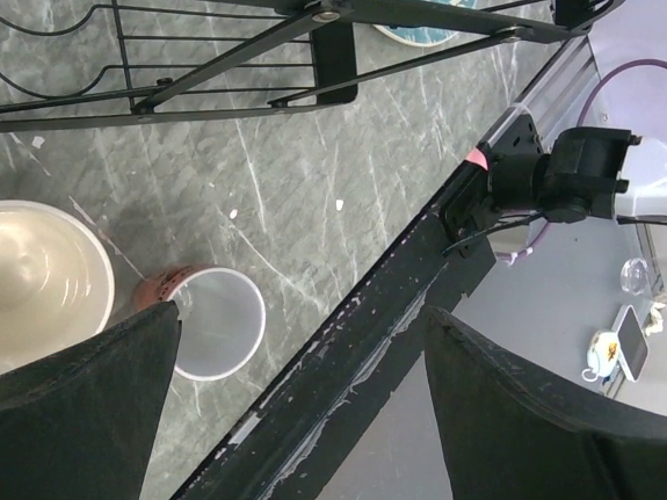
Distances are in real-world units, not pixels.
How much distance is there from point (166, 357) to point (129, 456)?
3.0cm

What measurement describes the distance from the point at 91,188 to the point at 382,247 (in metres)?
0.272

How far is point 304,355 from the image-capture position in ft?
1.471

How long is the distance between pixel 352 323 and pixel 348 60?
0.772ft

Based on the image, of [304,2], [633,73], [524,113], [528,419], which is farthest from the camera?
[633,73]

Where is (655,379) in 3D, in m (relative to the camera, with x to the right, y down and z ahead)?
(0.801, 0.323, 1.250)

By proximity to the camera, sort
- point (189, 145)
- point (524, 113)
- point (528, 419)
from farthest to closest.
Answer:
point (524, 113) → point (189, 145) → point (528, 419)

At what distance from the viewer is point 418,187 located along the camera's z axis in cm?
52.3

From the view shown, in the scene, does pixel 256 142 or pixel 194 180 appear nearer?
pixel 194 180

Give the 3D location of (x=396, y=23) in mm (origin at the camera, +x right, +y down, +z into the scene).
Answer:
(21, -77, 171)

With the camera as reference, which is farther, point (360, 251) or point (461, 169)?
point (461, 169)

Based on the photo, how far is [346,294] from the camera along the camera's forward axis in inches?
18.63

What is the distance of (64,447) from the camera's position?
8.2cm

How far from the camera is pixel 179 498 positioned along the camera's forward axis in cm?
38.4

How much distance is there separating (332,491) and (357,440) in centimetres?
5.3

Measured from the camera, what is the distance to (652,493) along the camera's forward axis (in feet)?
0.171

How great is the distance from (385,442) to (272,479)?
0.454ft

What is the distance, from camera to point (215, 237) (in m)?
0.386

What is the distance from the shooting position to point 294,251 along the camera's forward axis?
433 mm

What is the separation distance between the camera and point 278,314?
42.9cm

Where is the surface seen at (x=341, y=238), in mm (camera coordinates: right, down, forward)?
(7, -11, 465)

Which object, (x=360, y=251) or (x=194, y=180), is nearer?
(x=194, y=180)

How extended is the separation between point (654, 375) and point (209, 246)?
1.267 metres
